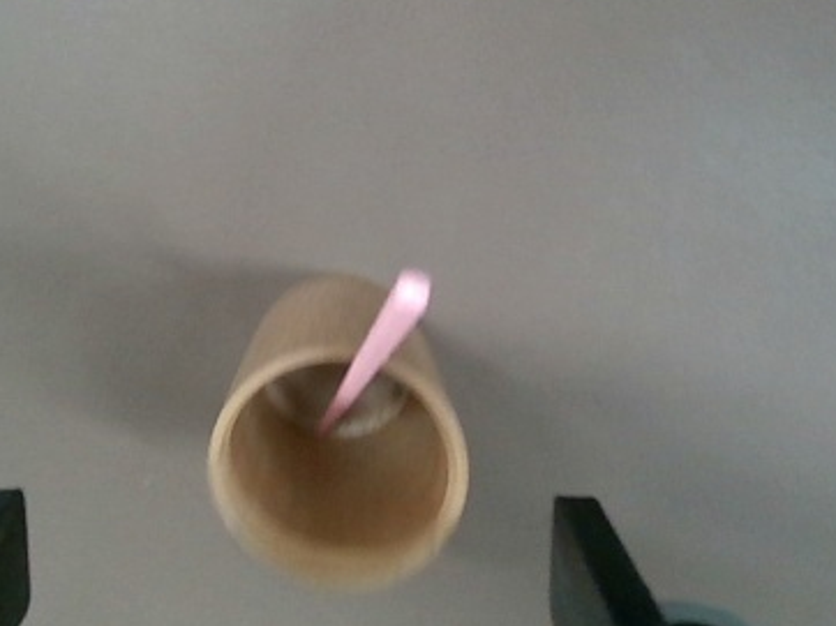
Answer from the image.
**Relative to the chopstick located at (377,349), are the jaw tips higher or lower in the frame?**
lower

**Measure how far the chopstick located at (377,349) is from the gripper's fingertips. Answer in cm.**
8.1 cm

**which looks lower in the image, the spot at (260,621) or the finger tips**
the spot at (260,621)

